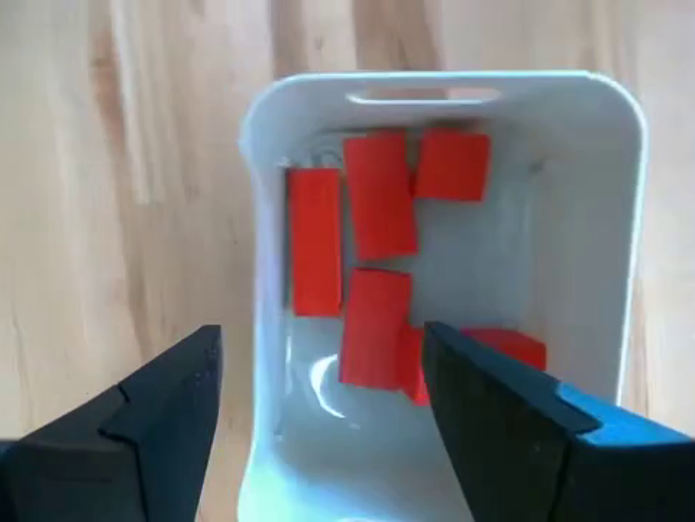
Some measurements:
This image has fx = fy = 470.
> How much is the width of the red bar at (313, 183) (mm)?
24
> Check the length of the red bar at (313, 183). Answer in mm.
73
